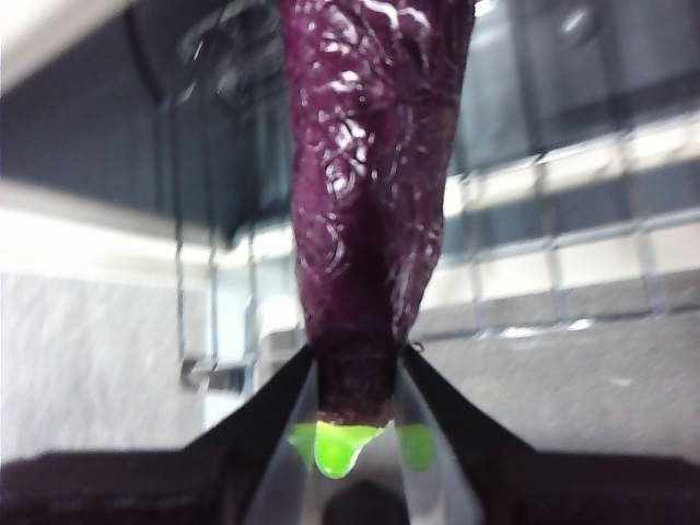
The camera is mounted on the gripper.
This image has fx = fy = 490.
farther from lens, the eggplant at (372, 187) or the spot at pixel (679, 438) = the spot at pixel (679, 438)
which nearer the spot at pixel (499, 82) vs the spot at pixel (160, 421) = the spot at pixel (499, 82)
distance camera to the spot at pixel (469, 498) = 7.5 cm
line length the spot at pixel (135, 168) to the eggplant at (372, 187) = 15.1 cm
closest between the spot at pixel (135, 168) and the spot at pixel (287, 27) = the spot at pixel (287, 27)
the spot at pixel (419, 335) camera range = 24.5 cm
